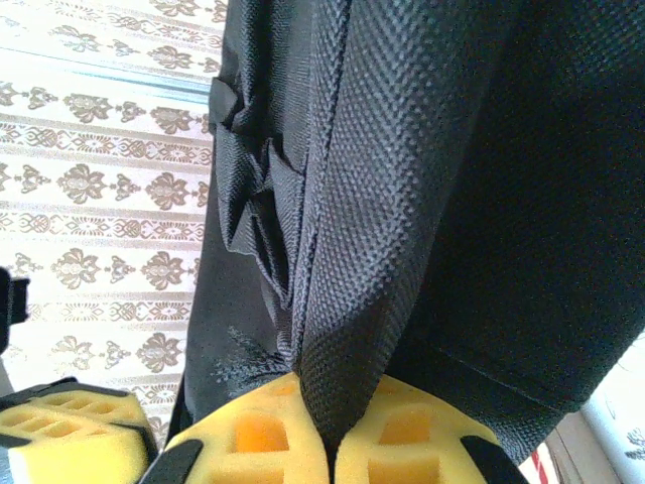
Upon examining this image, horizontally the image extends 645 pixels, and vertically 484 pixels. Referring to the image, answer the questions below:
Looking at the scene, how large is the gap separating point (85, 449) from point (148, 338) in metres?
0.59

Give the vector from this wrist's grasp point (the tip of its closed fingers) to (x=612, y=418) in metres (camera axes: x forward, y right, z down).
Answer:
(0.038, 0.096, 0.024)

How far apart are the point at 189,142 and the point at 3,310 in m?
0.59

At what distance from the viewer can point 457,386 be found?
7.4cm

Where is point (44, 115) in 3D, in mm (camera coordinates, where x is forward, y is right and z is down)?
(641, -463, -208)

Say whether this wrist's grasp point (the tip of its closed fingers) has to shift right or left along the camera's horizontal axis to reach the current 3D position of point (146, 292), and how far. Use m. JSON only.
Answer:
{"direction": "left", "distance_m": 0.310}

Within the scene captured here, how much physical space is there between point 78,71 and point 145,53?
0.435ft

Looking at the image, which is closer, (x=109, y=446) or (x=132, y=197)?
(x=109, y=446)

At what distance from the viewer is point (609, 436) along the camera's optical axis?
0.13 meters

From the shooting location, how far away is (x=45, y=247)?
2.058 ft

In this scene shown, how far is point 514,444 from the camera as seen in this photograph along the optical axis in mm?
74

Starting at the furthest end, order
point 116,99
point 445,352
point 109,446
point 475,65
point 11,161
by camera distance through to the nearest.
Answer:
point 116,99, point 11,161, point 109,446, point 445,352, point 475,65

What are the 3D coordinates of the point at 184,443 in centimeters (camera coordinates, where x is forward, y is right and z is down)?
(6.3, -2.3, 3.2)

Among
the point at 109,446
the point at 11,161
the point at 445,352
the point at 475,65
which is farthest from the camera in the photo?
the point at 11,161

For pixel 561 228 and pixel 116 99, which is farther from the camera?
pixel 116 99

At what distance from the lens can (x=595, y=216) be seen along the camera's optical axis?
0.201ft

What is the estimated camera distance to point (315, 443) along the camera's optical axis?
6.2cm

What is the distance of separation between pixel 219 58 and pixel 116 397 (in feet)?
1.95

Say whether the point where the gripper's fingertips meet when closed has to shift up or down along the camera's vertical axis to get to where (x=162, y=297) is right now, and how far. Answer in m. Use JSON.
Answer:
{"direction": "down", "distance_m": 0.063}

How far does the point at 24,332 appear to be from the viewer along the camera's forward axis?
60.7 cm

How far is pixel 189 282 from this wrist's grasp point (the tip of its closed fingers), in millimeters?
658

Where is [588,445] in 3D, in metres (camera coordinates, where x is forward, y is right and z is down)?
(0.138, 0.093, 0.072)

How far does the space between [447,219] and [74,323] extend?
0.72 metres

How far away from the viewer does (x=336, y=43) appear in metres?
0.05

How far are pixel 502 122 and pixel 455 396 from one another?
0.165ft

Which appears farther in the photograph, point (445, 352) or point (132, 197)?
point (132, 197)

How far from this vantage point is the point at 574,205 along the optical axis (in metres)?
0.06
